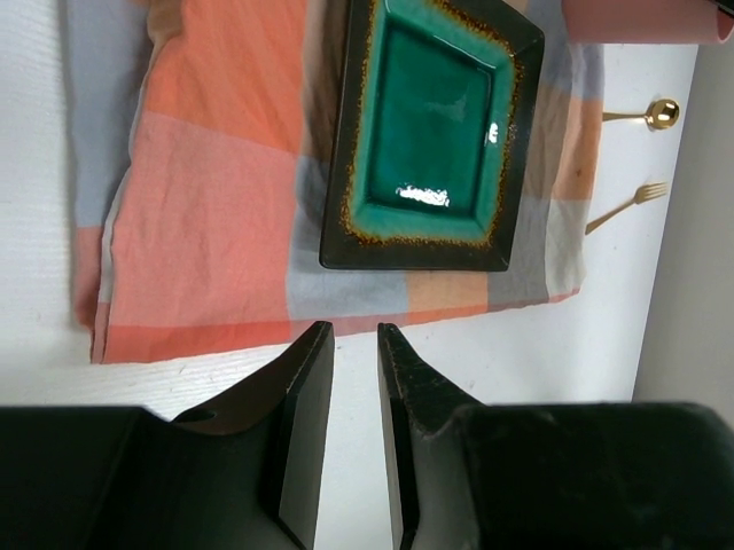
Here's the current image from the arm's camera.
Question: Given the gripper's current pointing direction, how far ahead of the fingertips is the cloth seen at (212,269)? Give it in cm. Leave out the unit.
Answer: 7.8

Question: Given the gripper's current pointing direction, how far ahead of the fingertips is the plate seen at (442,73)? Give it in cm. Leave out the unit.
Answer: 24.3

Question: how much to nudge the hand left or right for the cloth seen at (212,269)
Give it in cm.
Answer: 8.0 to the left

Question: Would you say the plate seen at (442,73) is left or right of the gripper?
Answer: right

